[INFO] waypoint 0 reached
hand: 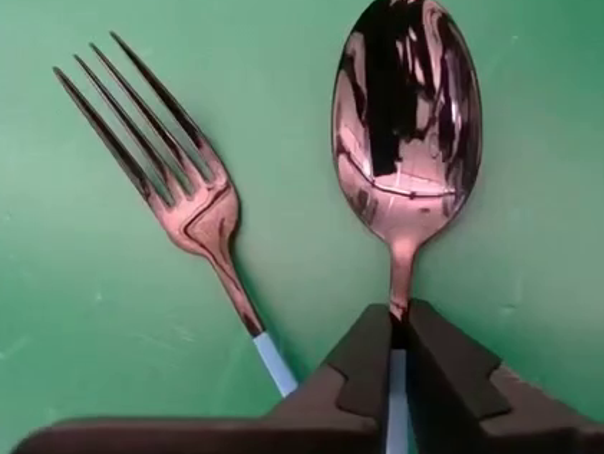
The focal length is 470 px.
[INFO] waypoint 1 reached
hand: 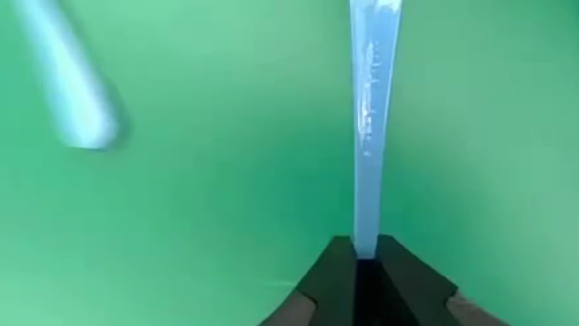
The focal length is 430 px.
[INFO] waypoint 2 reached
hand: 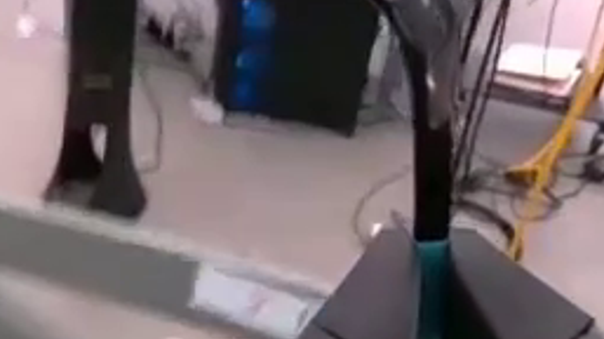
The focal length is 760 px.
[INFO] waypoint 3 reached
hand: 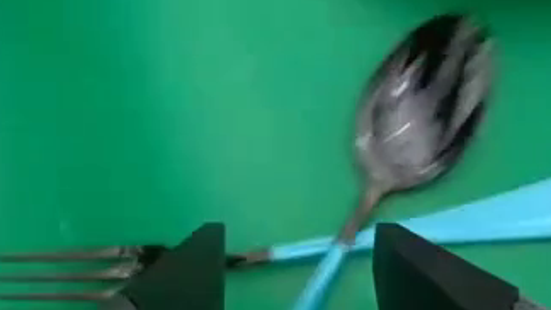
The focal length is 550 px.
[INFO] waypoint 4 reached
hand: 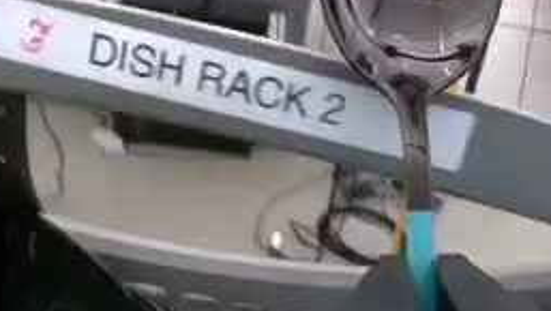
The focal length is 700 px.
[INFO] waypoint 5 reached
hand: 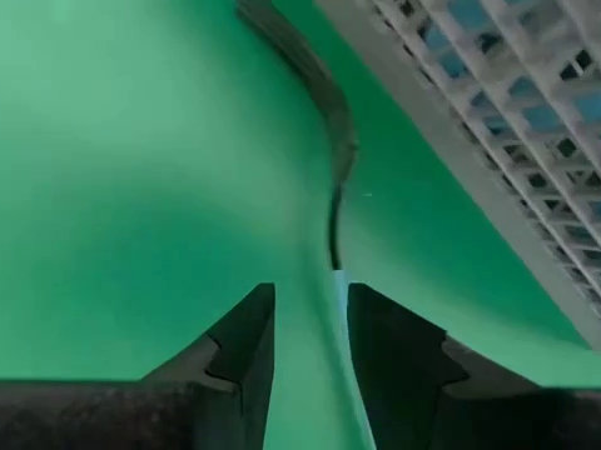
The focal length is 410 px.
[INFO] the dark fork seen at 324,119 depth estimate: 14.1 cm
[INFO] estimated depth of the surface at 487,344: 16.5 cm
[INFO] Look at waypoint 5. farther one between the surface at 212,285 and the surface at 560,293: the surface at 560,293
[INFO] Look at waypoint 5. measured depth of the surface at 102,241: 12.2 cm
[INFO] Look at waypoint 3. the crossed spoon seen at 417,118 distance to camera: 16.7 cm
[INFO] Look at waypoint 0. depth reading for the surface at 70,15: 12.0 cm
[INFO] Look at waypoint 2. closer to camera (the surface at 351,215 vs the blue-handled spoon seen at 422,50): the blue-handled spoon seen at 422,50
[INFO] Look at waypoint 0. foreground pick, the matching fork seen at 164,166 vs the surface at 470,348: the surface at 470,348
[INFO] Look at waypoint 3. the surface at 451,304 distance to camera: 7.5 cm
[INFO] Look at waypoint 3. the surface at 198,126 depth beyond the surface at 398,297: 8.7 cm
